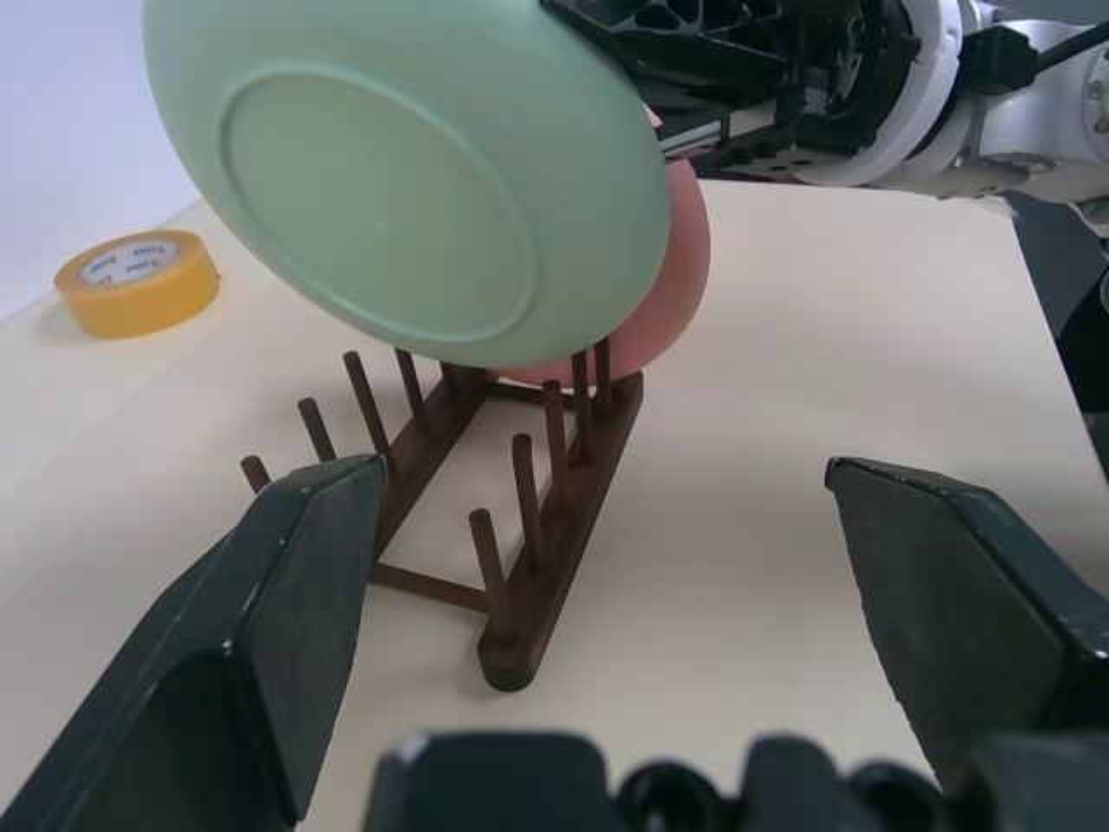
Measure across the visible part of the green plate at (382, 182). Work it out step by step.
Physical size ≈ 14.9 cm
Opposite edges: (196, 182), (664, 182)
Size in the image = 664 - 196 = 468 px
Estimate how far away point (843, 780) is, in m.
0.05
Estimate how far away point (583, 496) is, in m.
0.31
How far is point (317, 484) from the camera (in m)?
0.08
